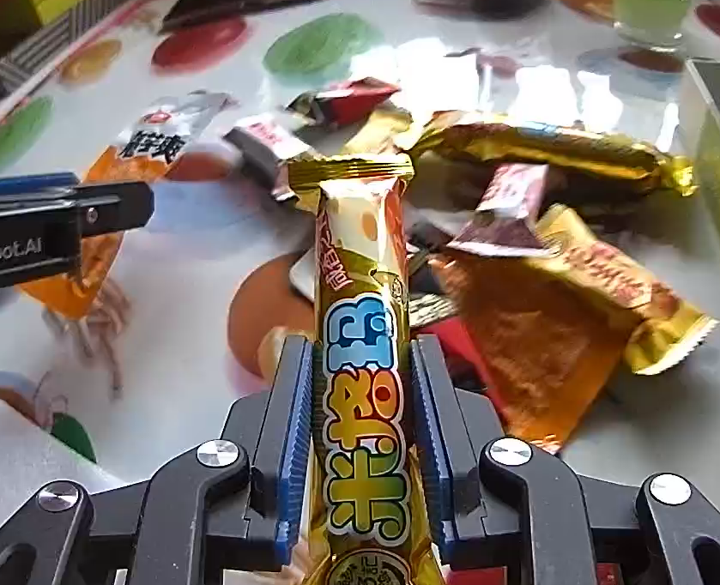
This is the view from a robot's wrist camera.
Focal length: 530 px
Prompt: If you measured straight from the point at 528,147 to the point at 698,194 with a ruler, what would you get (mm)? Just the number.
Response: 85

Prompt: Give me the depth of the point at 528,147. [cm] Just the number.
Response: 21.1

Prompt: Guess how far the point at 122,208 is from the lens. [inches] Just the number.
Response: 6.9

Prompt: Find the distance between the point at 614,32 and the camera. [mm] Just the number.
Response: 293

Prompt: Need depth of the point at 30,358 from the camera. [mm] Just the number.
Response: 213

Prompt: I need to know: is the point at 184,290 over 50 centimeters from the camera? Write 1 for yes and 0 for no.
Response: 0

